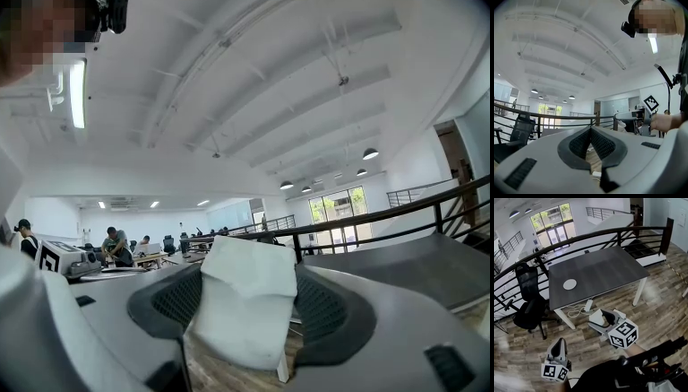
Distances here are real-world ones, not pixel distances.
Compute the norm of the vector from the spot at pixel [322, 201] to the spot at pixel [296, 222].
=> about 2.10 m
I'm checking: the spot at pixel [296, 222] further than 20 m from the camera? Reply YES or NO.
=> NO
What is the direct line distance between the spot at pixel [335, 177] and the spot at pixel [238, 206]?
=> about 5.70 m
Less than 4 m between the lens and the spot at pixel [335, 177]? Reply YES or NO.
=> NO
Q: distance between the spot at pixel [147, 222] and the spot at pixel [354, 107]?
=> about 10.19 m
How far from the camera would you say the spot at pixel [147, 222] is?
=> about 6.42 m
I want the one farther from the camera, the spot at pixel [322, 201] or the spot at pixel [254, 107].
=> the spot at pixel [322, 201]
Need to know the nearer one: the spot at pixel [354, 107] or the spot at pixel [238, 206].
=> the spot at pixel [354, 107]
